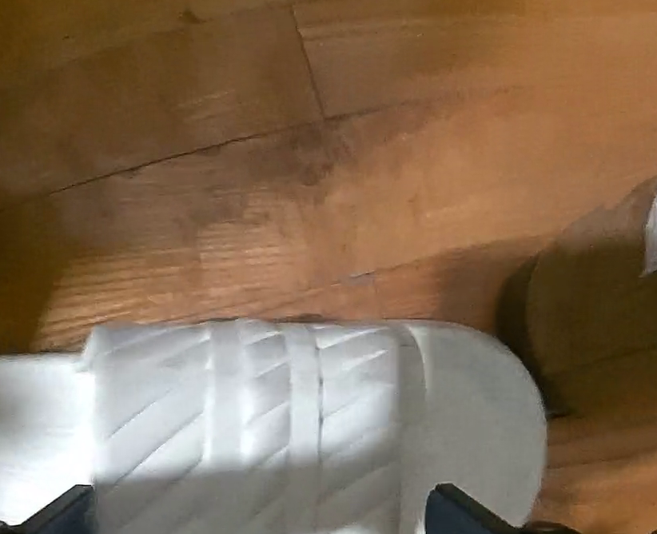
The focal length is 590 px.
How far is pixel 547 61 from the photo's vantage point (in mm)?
247

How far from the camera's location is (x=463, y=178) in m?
0.235

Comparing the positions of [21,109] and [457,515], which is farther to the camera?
[21,109]

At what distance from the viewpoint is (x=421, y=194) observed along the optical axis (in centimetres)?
23.4

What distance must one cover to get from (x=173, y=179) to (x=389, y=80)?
0.100 meters

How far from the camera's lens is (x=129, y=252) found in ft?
0.769

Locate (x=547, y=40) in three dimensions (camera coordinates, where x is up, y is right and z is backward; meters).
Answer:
(0.106, 0.102, -0.249)

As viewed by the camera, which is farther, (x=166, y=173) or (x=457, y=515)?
(x=166, y=173)

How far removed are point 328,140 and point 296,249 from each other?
48 millimetres

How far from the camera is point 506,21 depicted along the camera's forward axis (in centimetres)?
25.2

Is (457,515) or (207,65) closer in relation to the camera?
(457,515)

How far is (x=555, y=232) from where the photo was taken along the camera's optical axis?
0.746 feet

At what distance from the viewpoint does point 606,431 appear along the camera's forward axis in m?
0.208

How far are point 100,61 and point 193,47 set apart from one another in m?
0.046

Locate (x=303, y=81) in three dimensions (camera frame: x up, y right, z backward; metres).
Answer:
(0.080, -0.009, -0.249)

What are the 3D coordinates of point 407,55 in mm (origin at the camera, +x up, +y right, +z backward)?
(93, 36, -250)

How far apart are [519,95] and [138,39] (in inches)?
6.82

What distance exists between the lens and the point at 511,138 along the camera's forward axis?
238mm

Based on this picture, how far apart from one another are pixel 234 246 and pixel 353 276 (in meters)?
0.048

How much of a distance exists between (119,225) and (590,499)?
0.718 feet

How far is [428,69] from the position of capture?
248 mm
